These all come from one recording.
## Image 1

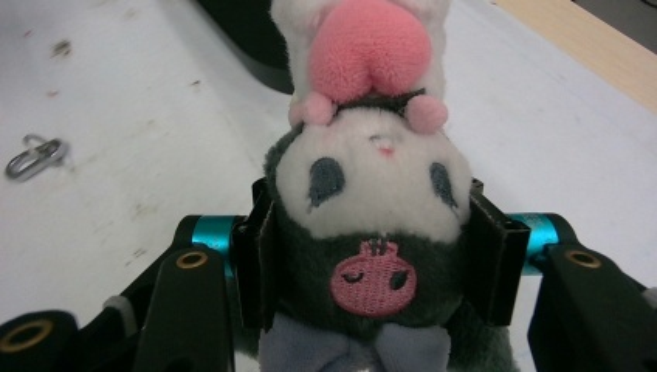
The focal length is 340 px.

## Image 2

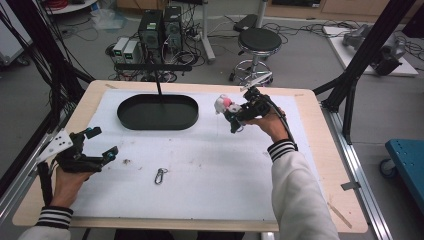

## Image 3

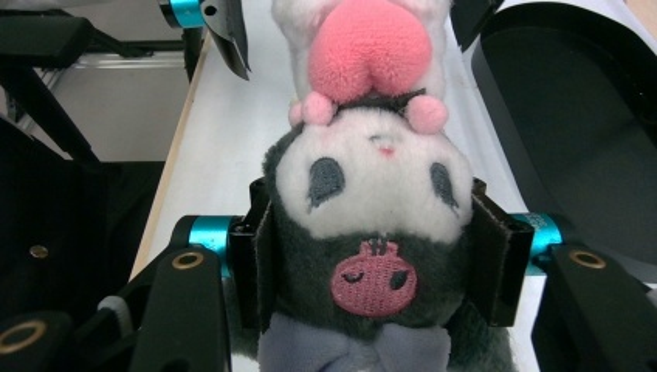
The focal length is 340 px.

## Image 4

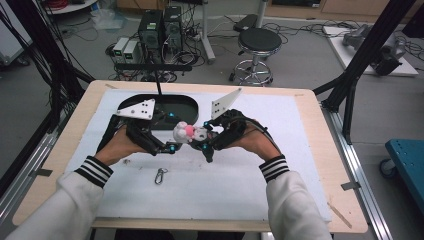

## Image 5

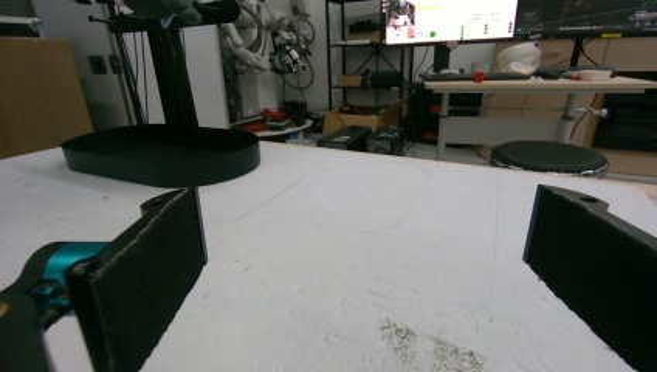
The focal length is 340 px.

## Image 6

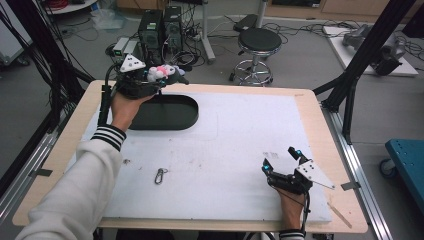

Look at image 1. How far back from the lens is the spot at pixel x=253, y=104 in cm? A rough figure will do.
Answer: about 27 centimeters
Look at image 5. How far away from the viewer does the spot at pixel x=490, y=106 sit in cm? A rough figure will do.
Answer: about 227 centimeters
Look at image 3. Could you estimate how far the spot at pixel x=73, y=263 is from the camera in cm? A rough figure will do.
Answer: about 34 centimeters
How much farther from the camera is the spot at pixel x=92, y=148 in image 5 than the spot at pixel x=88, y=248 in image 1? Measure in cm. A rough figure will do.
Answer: 27 centimeters
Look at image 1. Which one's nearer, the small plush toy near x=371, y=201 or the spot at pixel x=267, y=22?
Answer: the small plush toy near x=371, y=201
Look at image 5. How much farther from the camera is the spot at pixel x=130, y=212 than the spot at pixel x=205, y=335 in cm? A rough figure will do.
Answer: about 14 centimeters
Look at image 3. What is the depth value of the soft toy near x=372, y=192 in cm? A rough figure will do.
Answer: about 6 centimeters
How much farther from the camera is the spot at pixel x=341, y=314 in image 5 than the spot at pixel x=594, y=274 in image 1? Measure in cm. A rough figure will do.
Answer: 12 centimeters
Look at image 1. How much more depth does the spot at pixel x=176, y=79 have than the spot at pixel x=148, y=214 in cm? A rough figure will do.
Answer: about 5 centimeters
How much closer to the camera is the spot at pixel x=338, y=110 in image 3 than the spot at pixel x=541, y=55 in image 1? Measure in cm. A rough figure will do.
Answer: 18 centimeters
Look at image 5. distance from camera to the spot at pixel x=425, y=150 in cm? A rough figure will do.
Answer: about 266 centimeters
